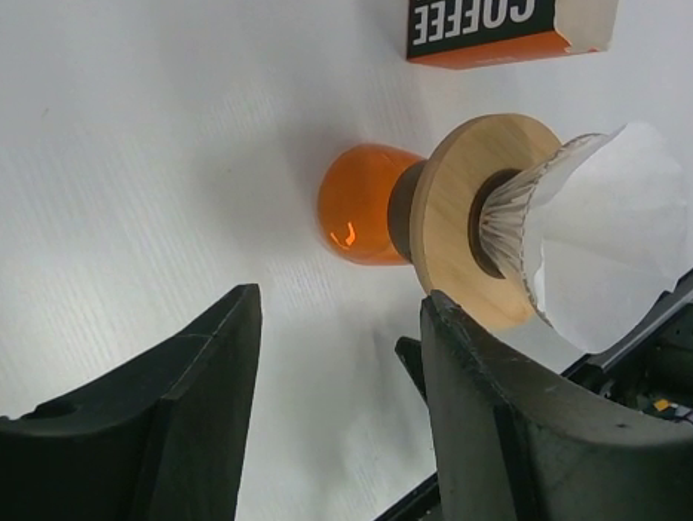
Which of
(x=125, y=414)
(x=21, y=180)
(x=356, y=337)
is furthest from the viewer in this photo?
(x=356, y=337)

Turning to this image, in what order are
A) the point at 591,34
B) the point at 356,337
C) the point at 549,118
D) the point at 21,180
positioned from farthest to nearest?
the point at 549,118, the point at 356,337, the point at 591,34, the point at 21,180

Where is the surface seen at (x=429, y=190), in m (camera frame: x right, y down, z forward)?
(0.041, -0.035, 0.288)

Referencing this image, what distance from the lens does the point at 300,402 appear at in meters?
0.434

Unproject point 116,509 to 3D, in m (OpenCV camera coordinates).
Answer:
(-0.024, 0.025, 0.060)

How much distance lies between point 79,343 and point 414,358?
22.4cm

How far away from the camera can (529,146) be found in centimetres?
32.0

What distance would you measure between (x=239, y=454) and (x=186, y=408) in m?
0.048

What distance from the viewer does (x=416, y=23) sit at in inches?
16.60

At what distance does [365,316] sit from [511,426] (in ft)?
1.256

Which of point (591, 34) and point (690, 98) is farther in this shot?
point (690, 98)

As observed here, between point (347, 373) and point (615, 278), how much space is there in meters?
0.241

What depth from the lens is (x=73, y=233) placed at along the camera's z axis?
0.332 m

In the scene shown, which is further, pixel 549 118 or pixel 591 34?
pixel 549 118

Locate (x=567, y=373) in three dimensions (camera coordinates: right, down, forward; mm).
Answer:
(232, 118, 619)

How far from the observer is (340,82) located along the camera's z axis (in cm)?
40.9

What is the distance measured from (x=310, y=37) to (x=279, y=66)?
3.2 centimetres

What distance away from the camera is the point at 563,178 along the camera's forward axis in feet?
0.796

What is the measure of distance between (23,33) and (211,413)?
0.293 m

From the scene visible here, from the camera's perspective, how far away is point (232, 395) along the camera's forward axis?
0.116m

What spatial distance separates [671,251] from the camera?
10.86 inches

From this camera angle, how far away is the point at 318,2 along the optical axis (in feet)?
1.278

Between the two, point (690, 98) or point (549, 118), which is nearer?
point (549, 118)
